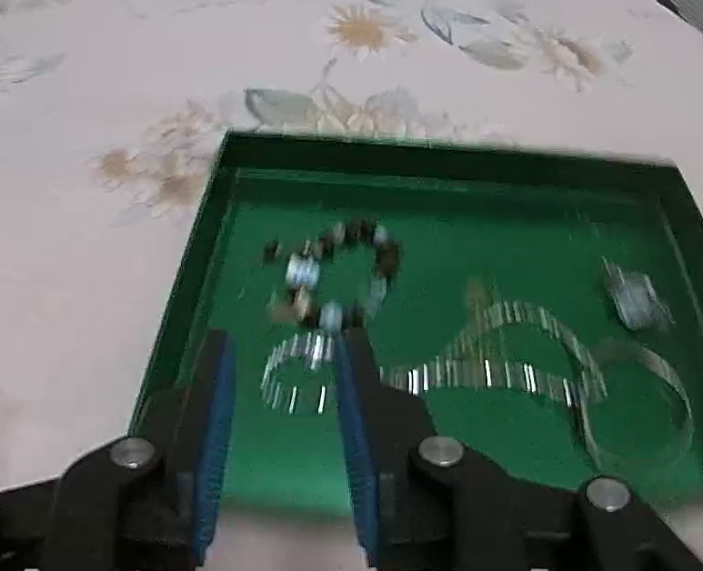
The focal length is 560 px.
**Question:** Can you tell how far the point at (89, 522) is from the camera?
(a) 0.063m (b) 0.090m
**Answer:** a

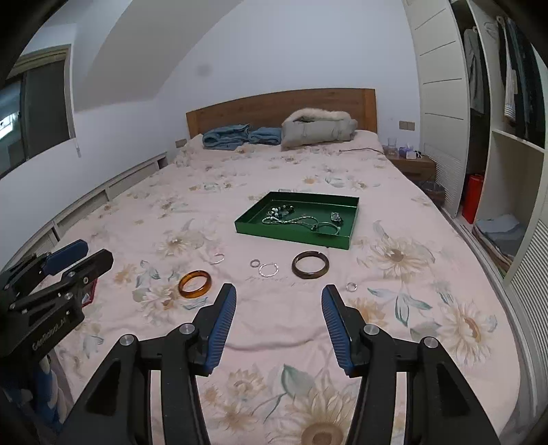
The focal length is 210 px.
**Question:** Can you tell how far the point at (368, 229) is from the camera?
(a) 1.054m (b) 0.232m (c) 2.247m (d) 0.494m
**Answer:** d

